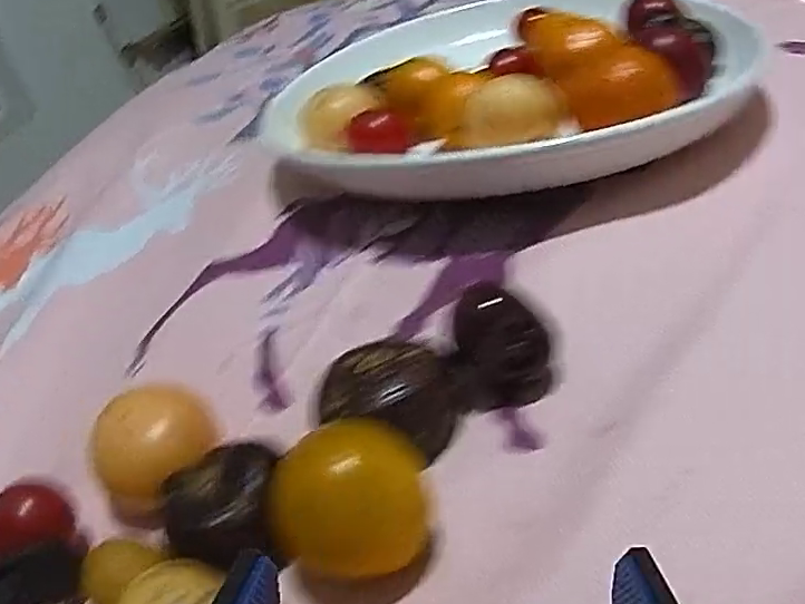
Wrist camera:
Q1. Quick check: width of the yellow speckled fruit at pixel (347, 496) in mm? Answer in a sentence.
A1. The yellow speckled fruit at pixel (347, 496) is approximately 36 mm in width.

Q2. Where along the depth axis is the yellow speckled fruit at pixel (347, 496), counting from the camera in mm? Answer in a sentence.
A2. Looking through the camera, the yellow speckled fruit at pixel (347, 496) is about 144 mm away.

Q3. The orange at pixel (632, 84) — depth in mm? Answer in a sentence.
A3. The orange at pixel (632, 84) has a depth from the camera of 238 mm.

